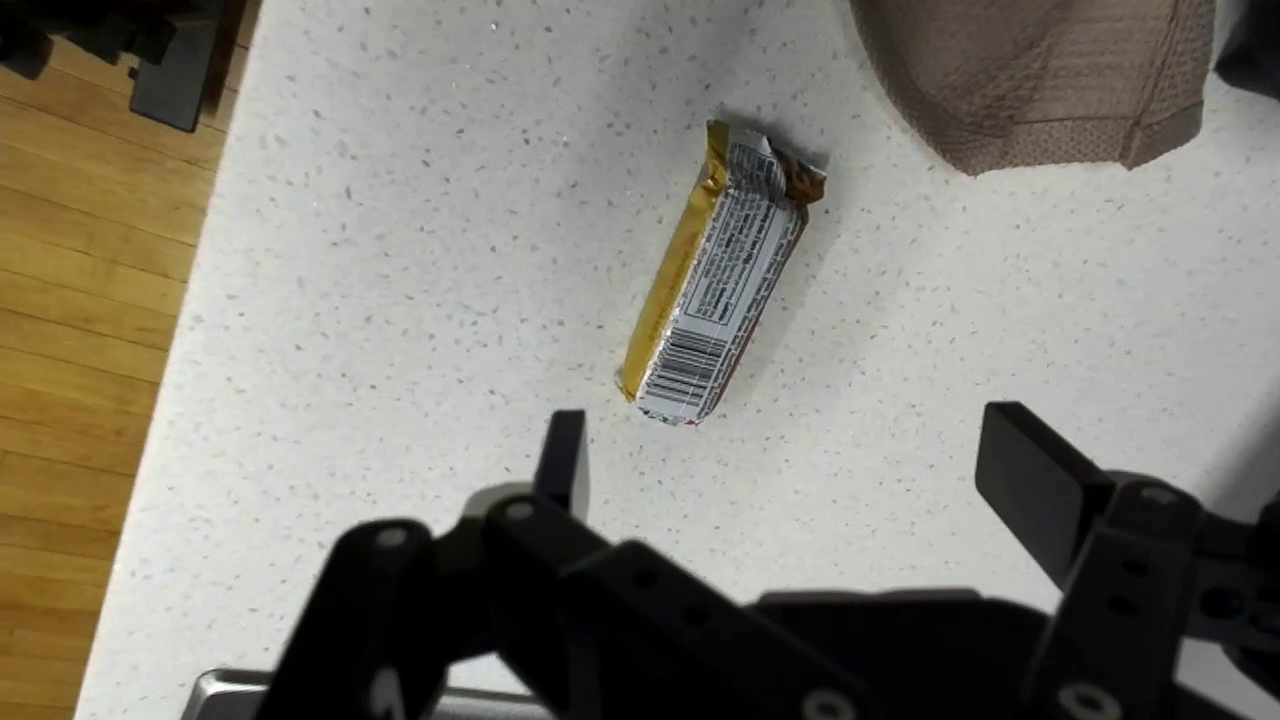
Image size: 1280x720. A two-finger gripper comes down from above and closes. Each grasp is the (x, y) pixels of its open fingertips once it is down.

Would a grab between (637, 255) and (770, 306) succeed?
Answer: Yes

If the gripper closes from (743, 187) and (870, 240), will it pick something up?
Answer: No

